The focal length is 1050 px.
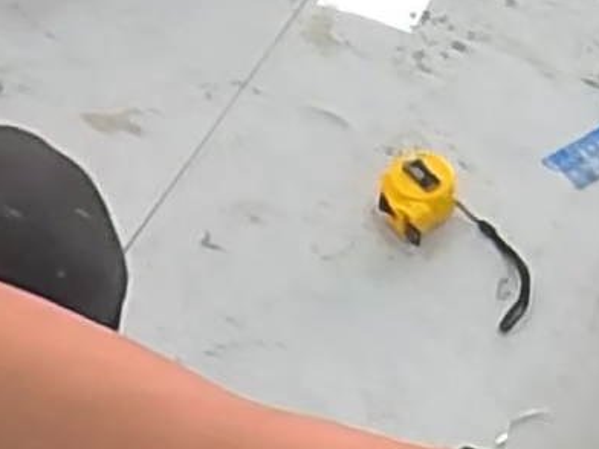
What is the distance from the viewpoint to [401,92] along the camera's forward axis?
0.964 metres

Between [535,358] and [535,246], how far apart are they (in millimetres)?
106

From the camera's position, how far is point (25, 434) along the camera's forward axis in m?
0.322

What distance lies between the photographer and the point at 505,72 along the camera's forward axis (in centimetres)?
98.2

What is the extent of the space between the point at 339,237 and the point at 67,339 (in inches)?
20.86

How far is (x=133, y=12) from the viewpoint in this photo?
1033 mm

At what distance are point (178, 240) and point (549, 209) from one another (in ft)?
1.007

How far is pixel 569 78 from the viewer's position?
0.977m

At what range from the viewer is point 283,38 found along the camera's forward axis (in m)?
1.011

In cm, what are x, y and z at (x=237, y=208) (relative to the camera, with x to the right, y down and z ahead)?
(-4.8, -1.4, 88.4)

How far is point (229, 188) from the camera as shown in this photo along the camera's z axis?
89.5 cm

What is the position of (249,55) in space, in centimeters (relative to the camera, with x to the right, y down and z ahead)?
(-4.4, -15.9, 99.7)

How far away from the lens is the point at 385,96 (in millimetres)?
961

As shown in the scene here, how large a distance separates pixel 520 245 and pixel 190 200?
0.272m

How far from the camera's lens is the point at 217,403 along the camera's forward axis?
0.341m

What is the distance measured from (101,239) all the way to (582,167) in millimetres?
573

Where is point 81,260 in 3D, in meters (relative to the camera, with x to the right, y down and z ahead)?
(-0.079, 0.012, 0.415)
